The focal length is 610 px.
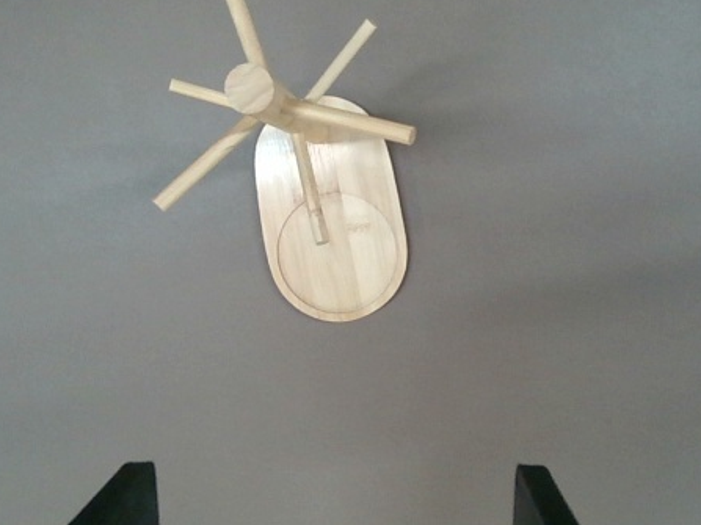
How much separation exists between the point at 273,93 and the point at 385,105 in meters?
0.292

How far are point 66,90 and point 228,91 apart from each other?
37.2cm

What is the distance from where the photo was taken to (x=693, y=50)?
22.16 inches

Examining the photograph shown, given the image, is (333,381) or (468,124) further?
(333,381)

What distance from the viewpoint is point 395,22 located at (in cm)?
57.7

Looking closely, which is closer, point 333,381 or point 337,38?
point 337,38

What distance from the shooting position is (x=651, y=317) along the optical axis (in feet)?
1.967

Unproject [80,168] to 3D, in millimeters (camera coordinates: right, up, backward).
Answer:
(-268, 94, -615)

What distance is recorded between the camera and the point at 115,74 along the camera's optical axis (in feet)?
1.968

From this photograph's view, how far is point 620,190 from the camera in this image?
0.585 metres

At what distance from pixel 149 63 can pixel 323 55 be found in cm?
16.9

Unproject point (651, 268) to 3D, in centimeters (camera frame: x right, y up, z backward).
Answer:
(30.1, -0.6, -59.3)

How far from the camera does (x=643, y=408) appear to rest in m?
0.613

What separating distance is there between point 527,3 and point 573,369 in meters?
0.361

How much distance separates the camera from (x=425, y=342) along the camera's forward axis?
618 mm

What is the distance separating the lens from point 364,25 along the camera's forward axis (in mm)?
416

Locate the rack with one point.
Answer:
(315,179)
